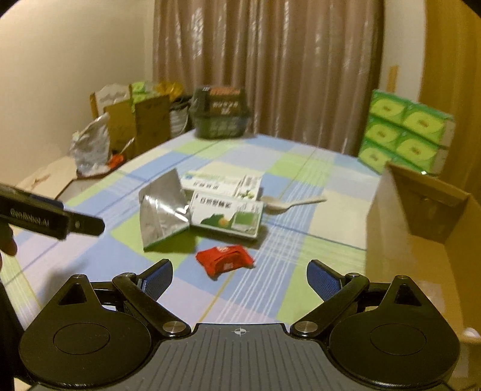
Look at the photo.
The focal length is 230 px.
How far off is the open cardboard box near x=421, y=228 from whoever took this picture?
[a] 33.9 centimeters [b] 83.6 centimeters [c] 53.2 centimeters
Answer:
[a] 33.9 centimeters
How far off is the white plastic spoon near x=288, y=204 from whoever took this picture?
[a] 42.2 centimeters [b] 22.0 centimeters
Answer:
[a] 42.2 centimeters
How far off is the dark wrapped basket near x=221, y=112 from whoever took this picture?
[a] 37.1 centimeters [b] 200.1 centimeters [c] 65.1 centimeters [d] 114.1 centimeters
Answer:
[c] 65.1 centimeters
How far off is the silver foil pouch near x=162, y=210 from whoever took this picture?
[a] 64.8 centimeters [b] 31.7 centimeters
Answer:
[b] 31.7 centimeters
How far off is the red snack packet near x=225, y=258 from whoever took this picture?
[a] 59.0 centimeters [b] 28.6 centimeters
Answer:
[b] 28.6 centimeters
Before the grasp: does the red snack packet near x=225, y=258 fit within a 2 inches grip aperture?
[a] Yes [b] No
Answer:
[a] Yes
